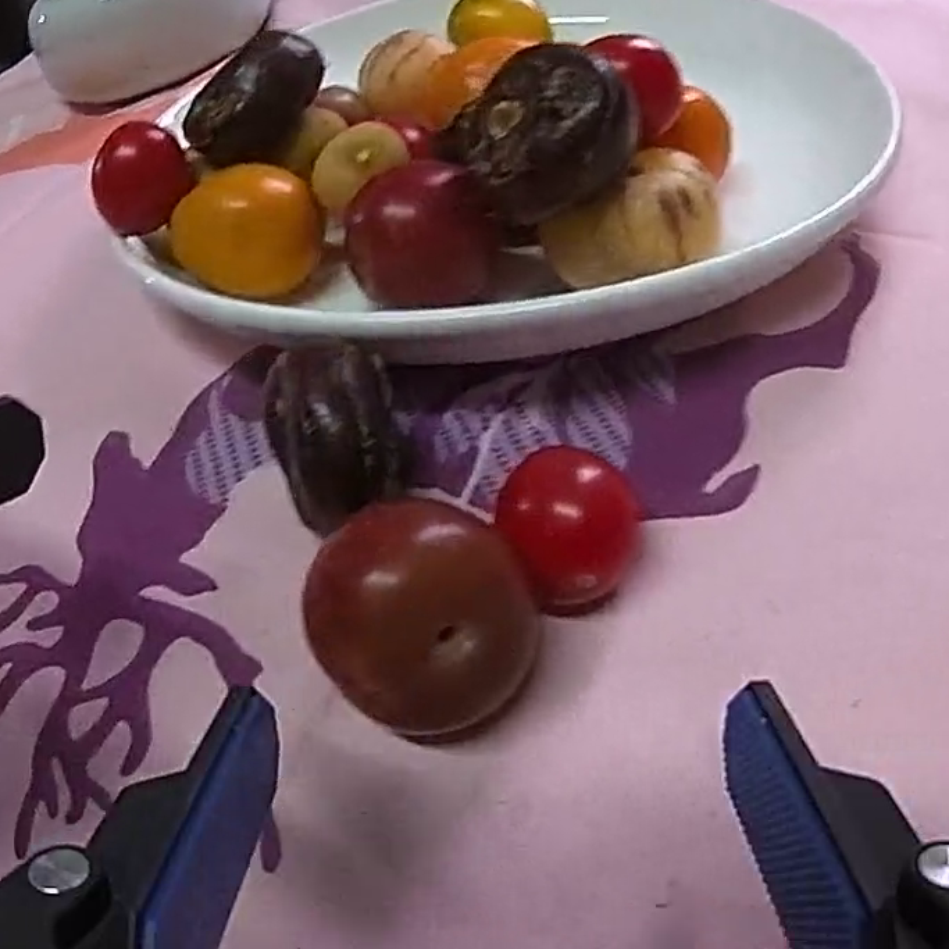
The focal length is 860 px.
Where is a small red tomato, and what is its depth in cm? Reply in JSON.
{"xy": [567, 512], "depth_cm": 15.1}
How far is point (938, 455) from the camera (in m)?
0.17
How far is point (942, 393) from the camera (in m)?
0.19
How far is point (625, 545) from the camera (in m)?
0.15
